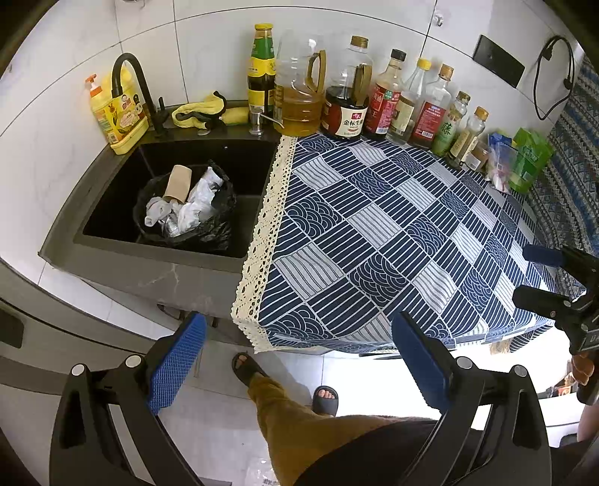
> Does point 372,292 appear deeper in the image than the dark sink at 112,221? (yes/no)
no
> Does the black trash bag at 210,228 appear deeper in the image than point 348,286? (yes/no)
yes
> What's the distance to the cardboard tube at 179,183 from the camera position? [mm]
around 471 mm
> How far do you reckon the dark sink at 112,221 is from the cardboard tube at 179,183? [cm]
around 20.4 cm
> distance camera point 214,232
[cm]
around 42.7 cm
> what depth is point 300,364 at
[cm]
around 103.9 cm
